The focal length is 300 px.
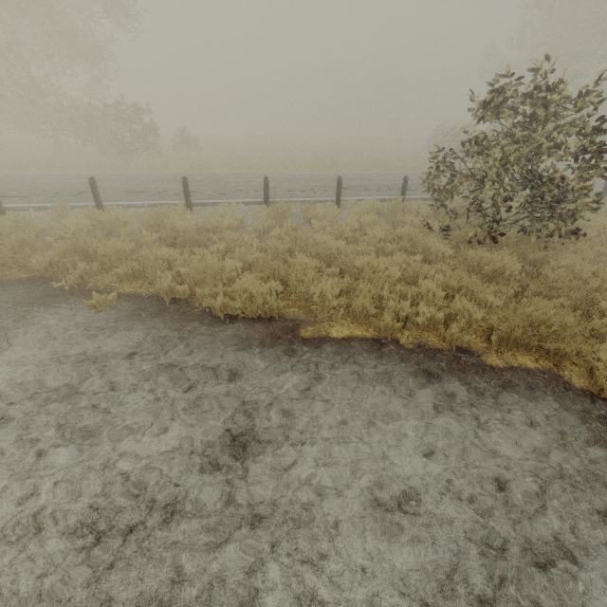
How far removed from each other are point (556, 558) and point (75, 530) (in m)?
3.92

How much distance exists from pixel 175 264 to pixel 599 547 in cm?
689

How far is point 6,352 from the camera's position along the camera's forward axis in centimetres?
428

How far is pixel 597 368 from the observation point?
4.02 m

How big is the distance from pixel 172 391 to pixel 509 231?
8899 millimetres

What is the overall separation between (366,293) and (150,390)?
11.4ft

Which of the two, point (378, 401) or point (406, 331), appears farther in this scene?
point (406, 331)

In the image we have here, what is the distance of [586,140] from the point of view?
5895mm

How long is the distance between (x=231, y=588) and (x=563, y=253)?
8.18 meters

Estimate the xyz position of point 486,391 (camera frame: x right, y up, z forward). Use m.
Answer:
(2.32, -1.12, 3.86)

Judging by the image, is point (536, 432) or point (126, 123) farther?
point (126, 123)

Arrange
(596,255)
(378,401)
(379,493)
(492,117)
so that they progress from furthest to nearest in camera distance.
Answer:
(596,255) → (492,117) → (378,401) → (379,493)

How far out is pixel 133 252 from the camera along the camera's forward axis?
22.1 ft

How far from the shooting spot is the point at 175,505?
2.69 metres

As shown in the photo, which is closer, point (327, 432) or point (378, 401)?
point (327, 432)

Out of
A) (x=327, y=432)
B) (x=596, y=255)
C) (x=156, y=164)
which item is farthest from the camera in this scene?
(x=156, y=164)

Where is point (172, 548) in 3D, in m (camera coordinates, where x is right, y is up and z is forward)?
(-1.05, -1.96, 2.42)

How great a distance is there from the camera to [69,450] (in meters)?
3.09

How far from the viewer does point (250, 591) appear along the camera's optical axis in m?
2.23

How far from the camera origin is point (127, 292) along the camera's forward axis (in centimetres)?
567

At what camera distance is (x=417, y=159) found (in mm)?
23000

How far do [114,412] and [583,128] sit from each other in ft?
29.8
